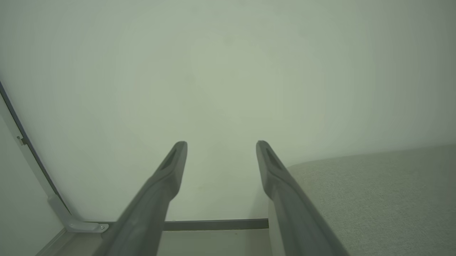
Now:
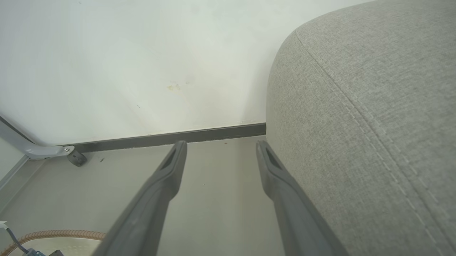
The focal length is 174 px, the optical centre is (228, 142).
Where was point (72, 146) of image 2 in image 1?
[106, 224]
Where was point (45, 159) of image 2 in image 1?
[75, 232]
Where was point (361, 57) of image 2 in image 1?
hidden
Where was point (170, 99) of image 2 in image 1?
[198, 197]
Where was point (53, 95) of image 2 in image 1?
[112, 185]
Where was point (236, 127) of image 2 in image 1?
[245, 221]
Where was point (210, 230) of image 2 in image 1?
out of view
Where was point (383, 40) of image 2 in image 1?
[318, 203]
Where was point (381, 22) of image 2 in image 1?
[319, 189]
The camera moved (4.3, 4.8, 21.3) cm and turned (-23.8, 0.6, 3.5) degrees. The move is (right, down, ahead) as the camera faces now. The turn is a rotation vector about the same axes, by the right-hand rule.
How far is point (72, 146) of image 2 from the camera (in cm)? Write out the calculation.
In image 1: (106, 224)
Lens distortion: too large to triangulate
Depth by eye ≈ 61.7 cm
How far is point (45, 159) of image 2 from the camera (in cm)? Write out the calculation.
In image 1: (75, 232)
Lens distortion: too large to triangulate
Depth by eye ≈ 69.7 cm
